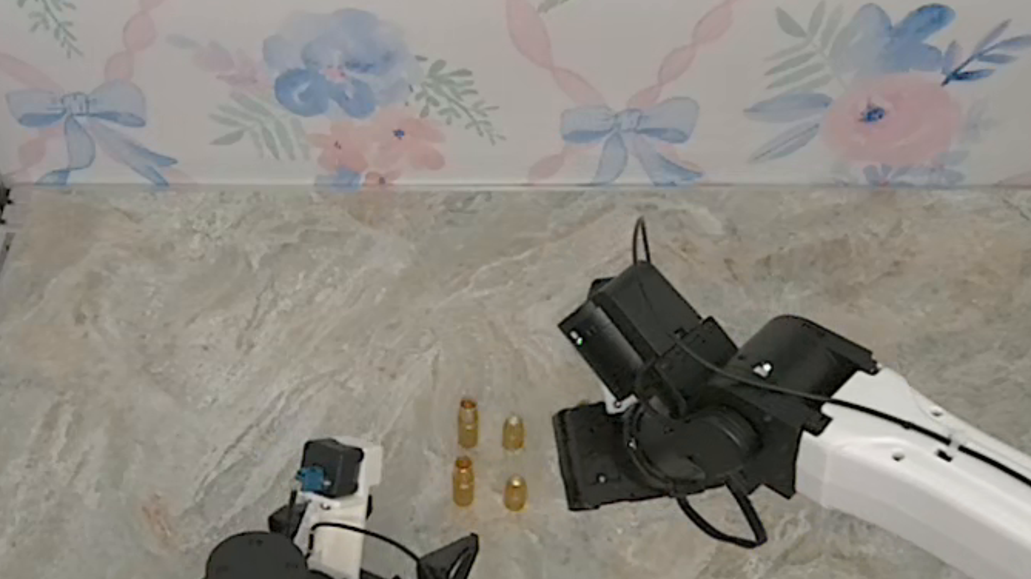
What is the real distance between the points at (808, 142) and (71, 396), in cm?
79.1
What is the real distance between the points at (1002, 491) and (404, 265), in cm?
74.4
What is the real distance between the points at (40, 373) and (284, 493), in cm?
27.5
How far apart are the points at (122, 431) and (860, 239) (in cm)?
76.4
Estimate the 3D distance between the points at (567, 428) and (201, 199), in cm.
62.9
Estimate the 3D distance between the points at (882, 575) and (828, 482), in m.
0.464
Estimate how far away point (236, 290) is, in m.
1.153
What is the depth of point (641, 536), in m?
0.979
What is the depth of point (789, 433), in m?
0.552
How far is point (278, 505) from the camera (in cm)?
100.0
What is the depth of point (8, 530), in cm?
98.1
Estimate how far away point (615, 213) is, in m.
1.226
